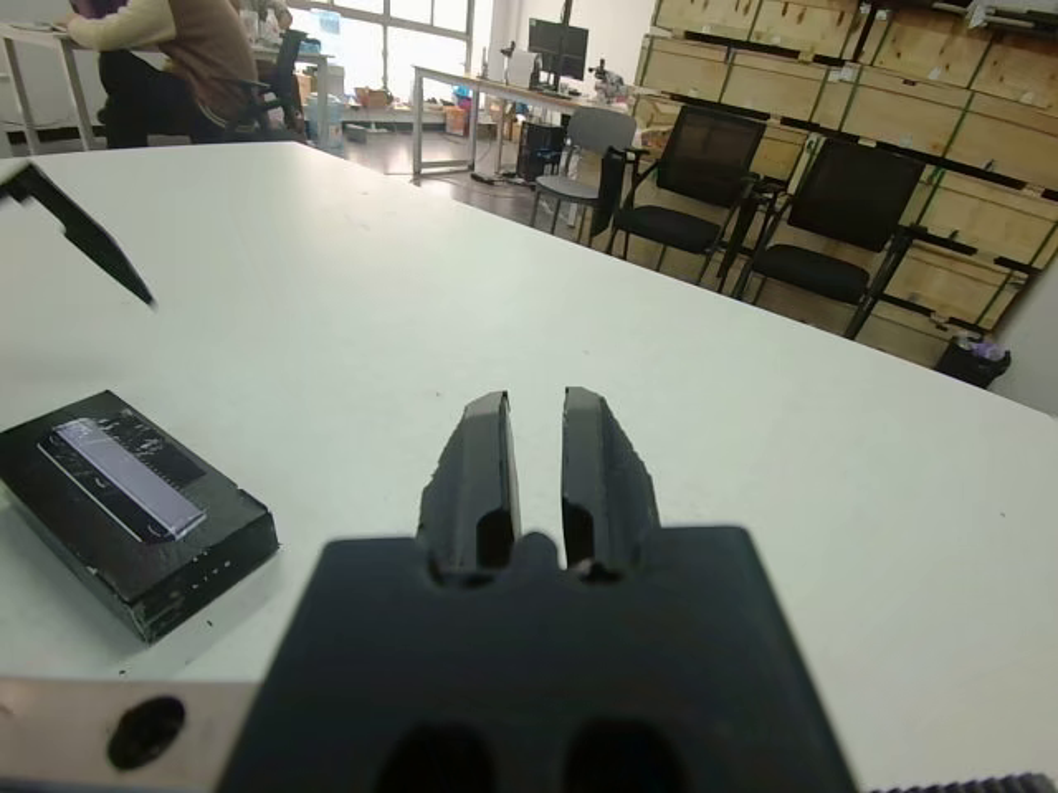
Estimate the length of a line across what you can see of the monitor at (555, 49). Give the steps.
Actual size ≈ 41.6 cm
Opposite edges: (530, 44), (585, 55)
Size in the image = √((585 - 530)² + (55 - 44)²) = 56 px
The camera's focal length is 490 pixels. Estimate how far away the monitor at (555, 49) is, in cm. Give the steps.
Distance = focal length · actual size / size in the image = 490 · 41.6 / 56 = 364.0 cm
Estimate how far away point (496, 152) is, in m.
4.019
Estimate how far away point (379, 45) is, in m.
4.220
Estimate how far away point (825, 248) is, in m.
2.207
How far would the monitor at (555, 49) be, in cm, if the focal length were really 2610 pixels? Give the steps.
Distance = focal length · actual size / size in the image = 2610 · 41.6 / 56 = 1938.9 cm
